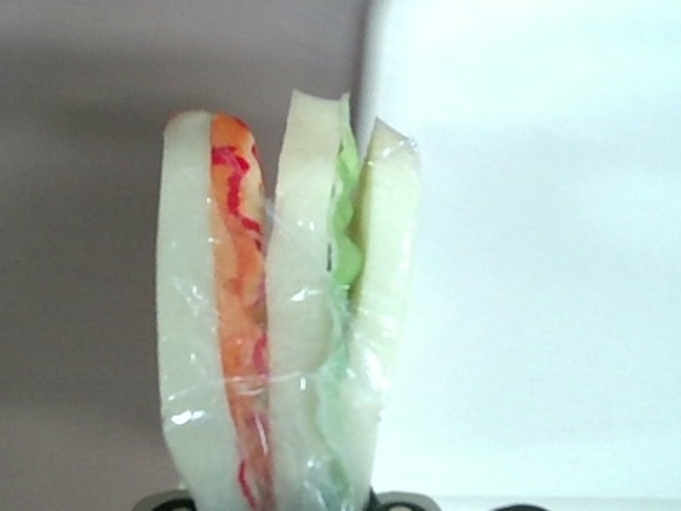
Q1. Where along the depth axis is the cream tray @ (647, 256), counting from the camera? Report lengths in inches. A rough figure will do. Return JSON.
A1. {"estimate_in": 12}

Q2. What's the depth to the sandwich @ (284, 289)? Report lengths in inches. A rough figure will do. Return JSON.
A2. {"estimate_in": 5}

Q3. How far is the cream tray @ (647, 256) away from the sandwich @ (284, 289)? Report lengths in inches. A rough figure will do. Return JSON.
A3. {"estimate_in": 9}

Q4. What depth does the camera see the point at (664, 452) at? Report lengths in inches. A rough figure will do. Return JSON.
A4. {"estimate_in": 13}

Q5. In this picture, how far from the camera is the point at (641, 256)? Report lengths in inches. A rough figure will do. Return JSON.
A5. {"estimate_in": 12}

